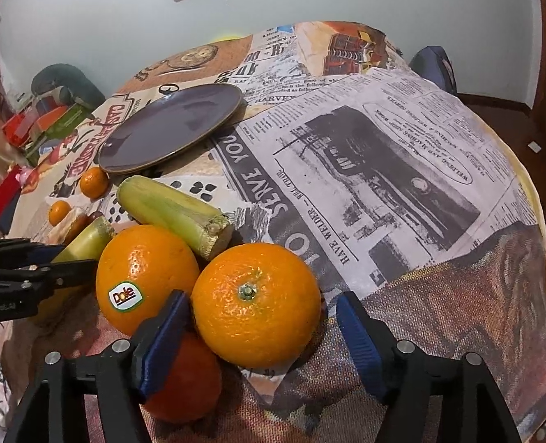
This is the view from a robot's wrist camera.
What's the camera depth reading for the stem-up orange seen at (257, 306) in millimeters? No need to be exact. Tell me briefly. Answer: 98 millimetres.
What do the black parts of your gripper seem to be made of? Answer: Mostly black plastic
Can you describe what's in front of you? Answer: I see a table covered with a newspaper-print cloth, with a group of fruit close to my gripper, including large oranges, a reddish round fruit and a greenish-yellow elongated piece. An empty dark plate sits behind the fruit, and there is colorful clutter at the far left.
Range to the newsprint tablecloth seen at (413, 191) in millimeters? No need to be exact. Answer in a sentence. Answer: That's 161 millimetres.
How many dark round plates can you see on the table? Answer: One
